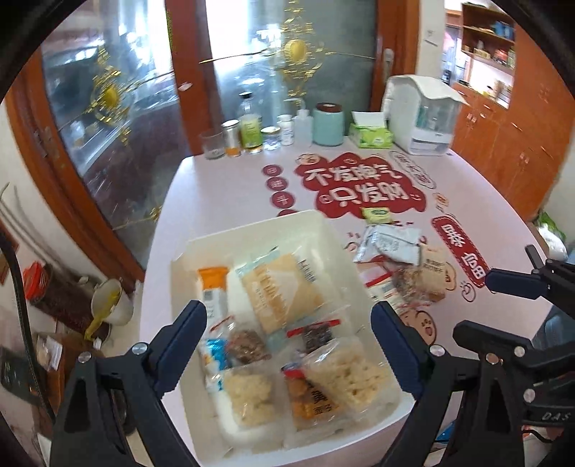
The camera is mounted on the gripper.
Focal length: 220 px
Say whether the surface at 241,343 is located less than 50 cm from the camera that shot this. Yes
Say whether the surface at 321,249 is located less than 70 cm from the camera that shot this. Yes
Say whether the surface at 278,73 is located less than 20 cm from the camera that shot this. No
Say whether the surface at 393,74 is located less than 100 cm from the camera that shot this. Yes
